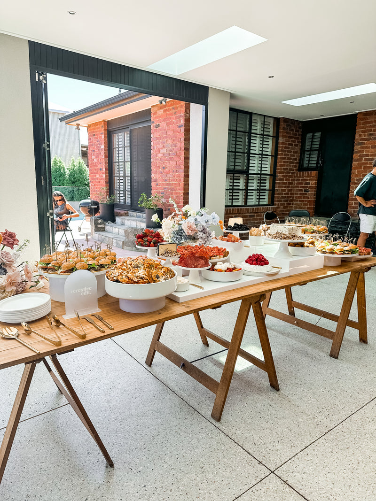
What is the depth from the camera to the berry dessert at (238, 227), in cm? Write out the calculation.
Opposite edges: (225, 229), (249, 229)
True span across the line of sight ≈ 19.4 cm
Span in pixels = 249 - 225 = 24 px
Focal length ≈ 340 px
Depth = focal length × true span / span in pixels = 340 × 19.4 / 24 = 274.8 cm
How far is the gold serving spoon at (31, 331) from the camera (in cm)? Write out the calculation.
Opposite edges: (20, 323), (61, 340)
True span across the line of sight ≈ 15.9 cm
Span in pixels = √((61 - 20)² + (340 - 323)²) = 44 px
Depth = focal length × true span / span in pixels = 340 × 15.9 / 44 = 122.9 cm
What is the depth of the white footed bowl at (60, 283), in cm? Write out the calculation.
Opposite edges: (38, 273), (105, 273)
True span across the line of sight ≈ 31.0 cm
Span in pixels = 105 - 38 = 67 px
Depth = focal length × true span / span in pixels = 340 × 31.0 / 67 = 157.3 cm
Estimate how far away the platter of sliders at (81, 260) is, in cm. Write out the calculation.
Opposite edges: (38, 263), (116, 263)
True span across the line of sight ≈ 36.4 cm
Span in pixels = 116 - 38 = 78 px
Depth = focal length × true span / span in pixels = 340 × 36.4 / 78 = 158.7 cm
